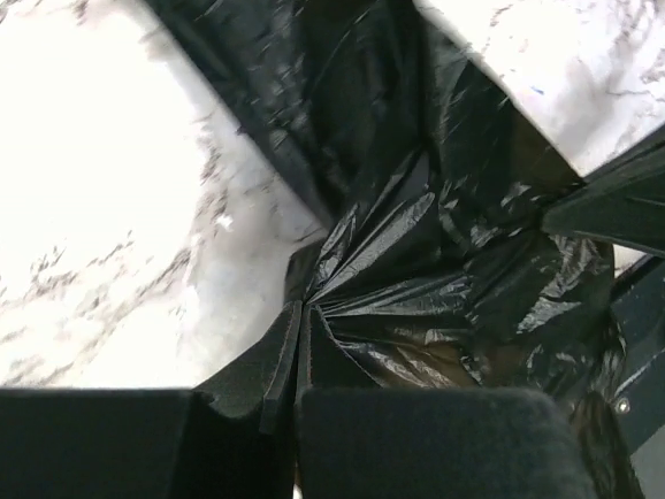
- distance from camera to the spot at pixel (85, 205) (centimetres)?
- Approximately 20.3 centimetres
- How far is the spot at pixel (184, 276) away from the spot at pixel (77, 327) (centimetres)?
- Approximately 5.4 centimetres
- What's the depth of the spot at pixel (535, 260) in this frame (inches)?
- Approximately 8.7 inches
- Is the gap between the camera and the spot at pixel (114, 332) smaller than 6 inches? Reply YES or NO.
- NO
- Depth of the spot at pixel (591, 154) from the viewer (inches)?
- Approximately 11.9 inches
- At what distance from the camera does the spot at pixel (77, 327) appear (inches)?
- Approximately 8.2 inches
